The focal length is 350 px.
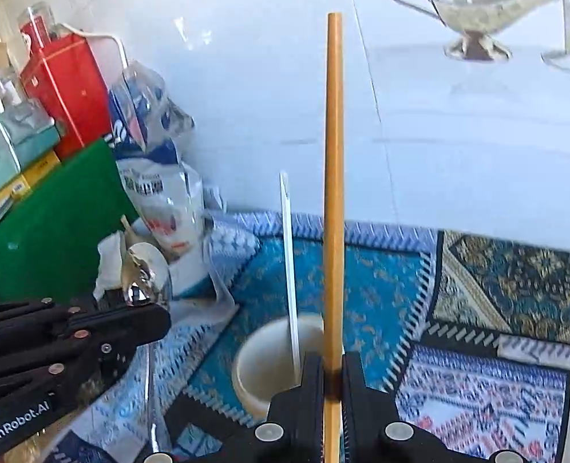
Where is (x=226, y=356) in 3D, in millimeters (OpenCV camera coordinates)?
(-73, 150, 406)

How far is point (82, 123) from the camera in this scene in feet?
1.579

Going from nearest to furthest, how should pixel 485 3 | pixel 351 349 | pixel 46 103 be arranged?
pixel 485 3, pixel 351 349, pixel 46 103

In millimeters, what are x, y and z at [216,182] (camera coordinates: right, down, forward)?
(-104, -75, 524)

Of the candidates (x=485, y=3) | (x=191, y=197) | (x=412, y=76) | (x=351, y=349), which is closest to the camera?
(x=485, y=3)

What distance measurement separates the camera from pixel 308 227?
0.465 meters

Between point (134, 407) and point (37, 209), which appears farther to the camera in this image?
point (37, 209)

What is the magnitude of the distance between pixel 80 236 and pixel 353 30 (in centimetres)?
46.6

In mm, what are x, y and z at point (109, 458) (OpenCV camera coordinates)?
(-227, 265, 327)

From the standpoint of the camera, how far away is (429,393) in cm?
28.6

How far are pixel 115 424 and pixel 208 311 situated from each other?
0.639 ft

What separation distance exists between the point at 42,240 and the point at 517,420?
62.5 centimetres

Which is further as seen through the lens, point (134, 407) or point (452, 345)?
point (134, 407)

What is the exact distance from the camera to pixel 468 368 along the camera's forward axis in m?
0.290

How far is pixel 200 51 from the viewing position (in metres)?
0.378

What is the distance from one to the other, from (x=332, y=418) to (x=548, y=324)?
32.0 centimetres

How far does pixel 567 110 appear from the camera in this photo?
0.211 m

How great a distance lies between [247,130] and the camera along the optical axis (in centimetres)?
42.6

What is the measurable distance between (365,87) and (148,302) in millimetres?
266

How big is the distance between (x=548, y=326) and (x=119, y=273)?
51.6 centimetres

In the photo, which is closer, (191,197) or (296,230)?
(191,197)

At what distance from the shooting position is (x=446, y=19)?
22.7cm

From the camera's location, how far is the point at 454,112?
27.7 cm
